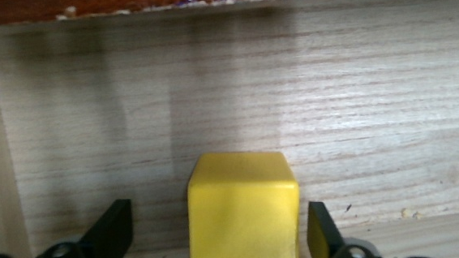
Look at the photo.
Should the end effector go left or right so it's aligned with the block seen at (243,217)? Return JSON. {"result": "right"}
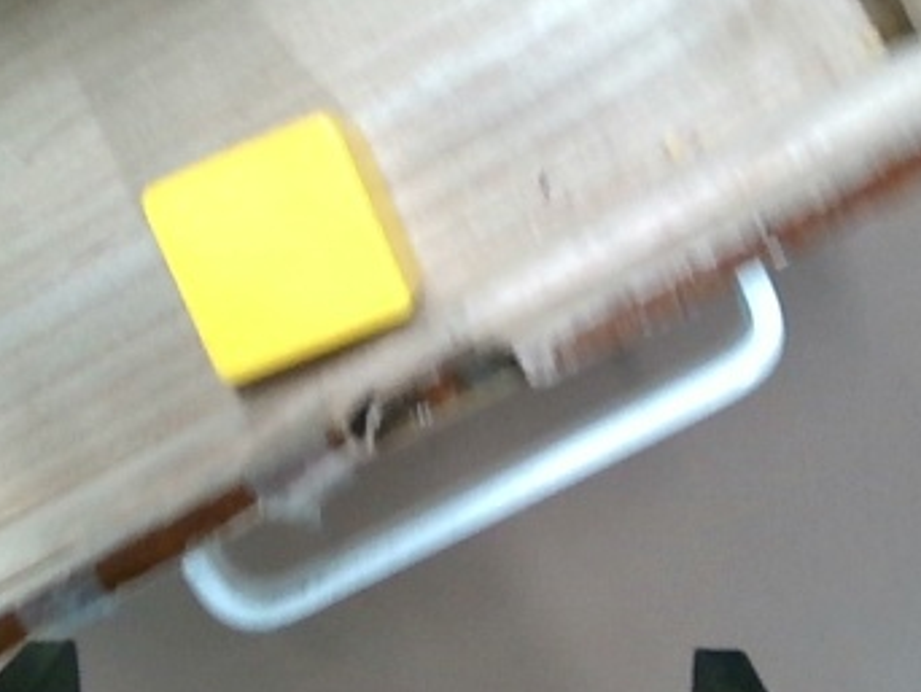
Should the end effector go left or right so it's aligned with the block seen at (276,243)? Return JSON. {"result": "left"}
